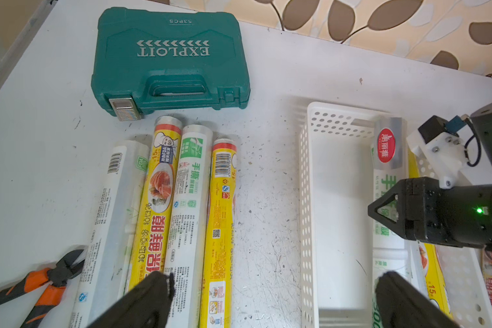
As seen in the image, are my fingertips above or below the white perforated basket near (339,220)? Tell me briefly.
In the image, the fingertips are below the white perforated basket near (339,220).
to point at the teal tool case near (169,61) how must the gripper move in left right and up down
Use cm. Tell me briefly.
Shift it 17.7 cm left and 5.8 cm up.
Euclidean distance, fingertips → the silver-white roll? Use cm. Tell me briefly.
Approximately 28.7 cm.
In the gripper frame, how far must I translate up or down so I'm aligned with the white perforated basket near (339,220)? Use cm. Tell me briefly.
It's 17.6 cm down in the gripper's frame.
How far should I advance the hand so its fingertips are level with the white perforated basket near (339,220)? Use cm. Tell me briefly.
Around 23.4 cm to go.
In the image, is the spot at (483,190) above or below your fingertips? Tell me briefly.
The spot at (483,190) appears above the fingertips in the image.
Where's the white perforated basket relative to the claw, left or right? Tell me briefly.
right
